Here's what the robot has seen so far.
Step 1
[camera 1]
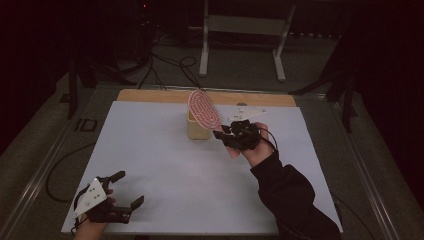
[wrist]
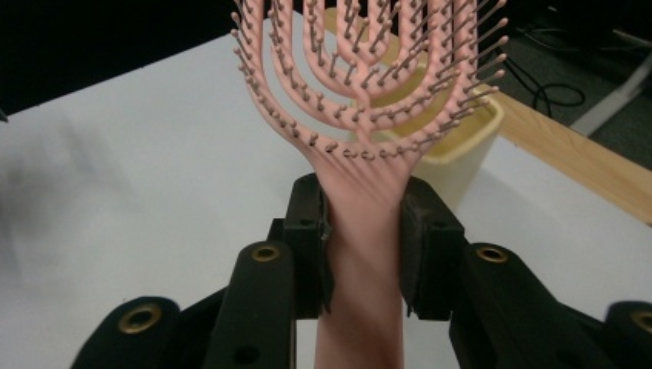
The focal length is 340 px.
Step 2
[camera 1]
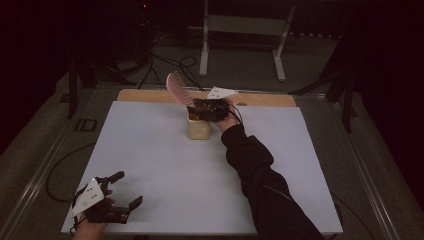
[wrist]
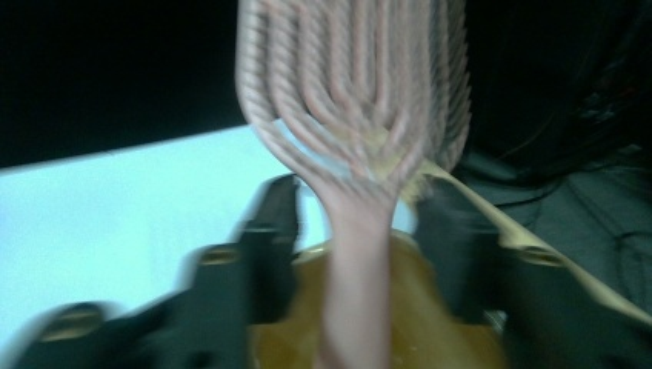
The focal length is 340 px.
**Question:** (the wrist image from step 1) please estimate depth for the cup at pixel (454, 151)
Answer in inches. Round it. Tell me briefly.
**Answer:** Its depth is about 8 inches.

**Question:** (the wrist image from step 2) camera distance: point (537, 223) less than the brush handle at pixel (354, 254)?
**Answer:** no

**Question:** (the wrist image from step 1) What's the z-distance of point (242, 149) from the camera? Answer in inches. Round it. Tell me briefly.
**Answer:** I'd estimate 14 inches.

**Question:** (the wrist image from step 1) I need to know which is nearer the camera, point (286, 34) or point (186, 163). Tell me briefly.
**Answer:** It's point (286, 34).

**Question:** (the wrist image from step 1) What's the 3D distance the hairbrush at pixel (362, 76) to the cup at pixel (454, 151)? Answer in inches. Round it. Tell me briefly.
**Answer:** Around 5 inches, point to point.

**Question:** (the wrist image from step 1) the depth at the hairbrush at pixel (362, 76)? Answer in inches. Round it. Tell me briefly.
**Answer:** Roughly 3 inches from the viewpoint.

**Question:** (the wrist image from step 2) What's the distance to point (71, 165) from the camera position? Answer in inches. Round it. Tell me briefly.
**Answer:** I'd estimate 14 inches.

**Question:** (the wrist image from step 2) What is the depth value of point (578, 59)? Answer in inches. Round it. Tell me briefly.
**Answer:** Point (578, 59) sits about 41 inches away.

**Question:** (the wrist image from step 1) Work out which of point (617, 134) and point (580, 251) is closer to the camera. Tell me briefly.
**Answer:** Point (580, 251) is the nearer one.

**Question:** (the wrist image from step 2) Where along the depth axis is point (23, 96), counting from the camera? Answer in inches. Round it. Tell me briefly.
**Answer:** Estimated at 17 inches.

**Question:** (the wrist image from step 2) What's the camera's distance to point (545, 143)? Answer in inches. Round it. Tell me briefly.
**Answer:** Depth: 48 inches.

